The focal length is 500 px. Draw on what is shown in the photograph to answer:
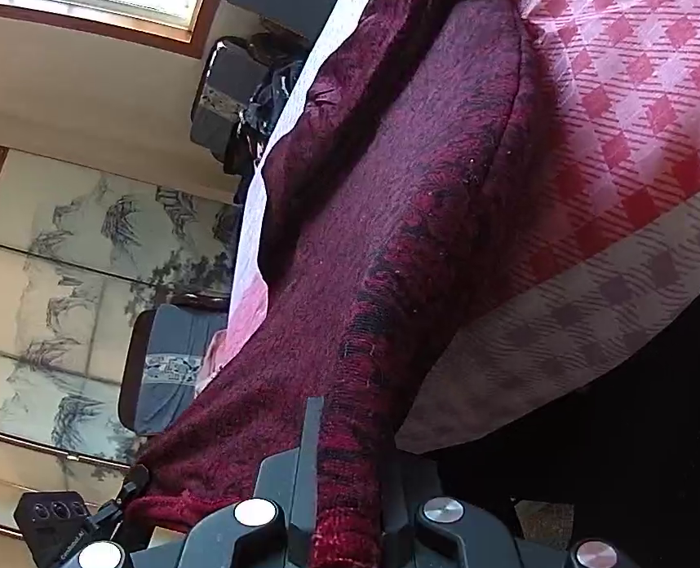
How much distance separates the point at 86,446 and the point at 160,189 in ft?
4.237

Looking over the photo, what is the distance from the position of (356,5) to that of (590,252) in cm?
57.7

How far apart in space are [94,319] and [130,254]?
361 millimetres

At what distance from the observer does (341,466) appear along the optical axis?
3.65 inches

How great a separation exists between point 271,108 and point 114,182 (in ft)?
4.252

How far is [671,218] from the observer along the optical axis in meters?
0.148

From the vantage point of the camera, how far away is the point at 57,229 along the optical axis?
2.121m

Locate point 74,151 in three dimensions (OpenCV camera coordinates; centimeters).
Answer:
(-139.4, -67.2, 222.0)

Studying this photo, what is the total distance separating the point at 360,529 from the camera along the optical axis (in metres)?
0.077

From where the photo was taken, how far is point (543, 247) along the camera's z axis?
0.186m

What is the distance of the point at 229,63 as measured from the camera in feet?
5.848

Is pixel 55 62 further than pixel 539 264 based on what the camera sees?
Yes

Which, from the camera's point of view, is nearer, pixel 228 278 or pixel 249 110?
pixel 249 110

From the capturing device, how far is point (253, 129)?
140.6cm

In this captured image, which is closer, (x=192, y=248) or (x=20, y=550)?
(x=20, y=550)

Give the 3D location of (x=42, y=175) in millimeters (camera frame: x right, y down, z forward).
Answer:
(-1527, -541, 2124)

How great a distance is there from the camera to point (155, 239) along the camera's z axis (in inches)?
91.21

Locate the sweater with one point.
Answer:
(393, 187)
